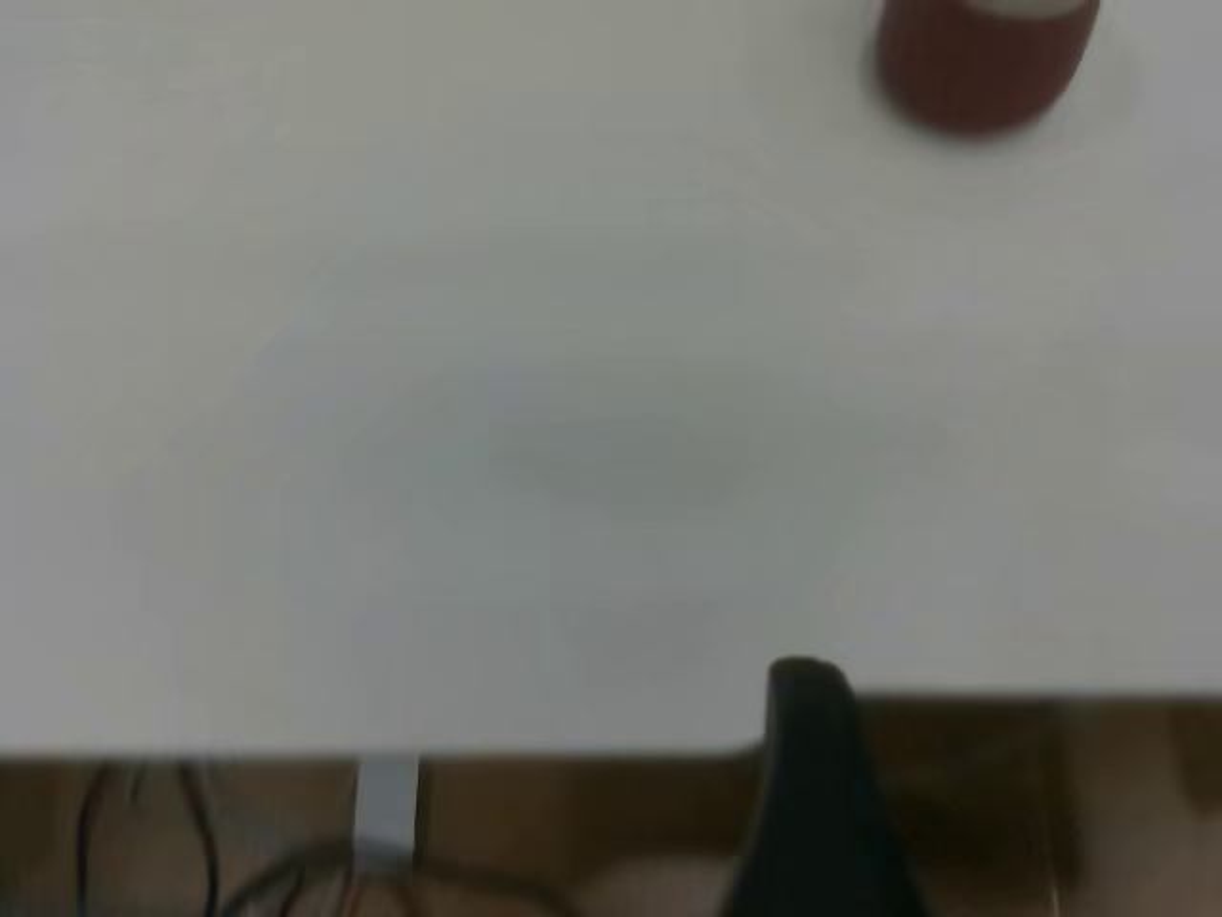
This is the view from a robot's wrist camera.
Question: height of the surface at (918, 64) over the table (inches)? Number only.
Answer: 1.5

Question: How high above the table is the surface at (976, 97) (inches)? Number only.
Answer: 1.3

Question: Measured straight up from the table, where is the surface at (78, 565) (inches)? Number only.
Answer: 0.0

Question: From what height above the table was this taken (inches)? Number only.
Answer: 18.0

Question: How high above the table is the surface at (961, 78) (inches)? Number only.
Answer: 1.7

